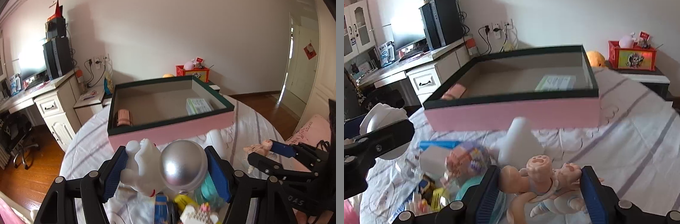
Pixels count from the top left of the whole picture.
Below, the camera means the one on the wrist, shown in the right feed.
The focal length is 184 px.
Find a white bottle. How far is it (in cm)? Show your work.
Location: (520, 141)
Edge pixels: (498, 154), (533, 134)
Size in the image = sqrt((533 - 498)^2 + (154 - 134)^2) = 40 px
True size: about 4.3 cm
Distance = focal length * true size / size in the image = 184 * 4.3 / 40 = 19.8 cm
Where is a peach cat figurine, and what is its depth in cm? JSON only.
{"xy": [542, 185], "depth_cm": 9.7}
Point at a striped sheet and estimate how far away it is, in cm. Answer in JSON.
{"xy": [632, 159], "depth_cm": 19.0}
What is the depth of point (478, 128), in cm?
27.7
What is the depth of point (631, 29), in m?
1.136
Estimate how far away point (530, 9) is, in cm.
118.2
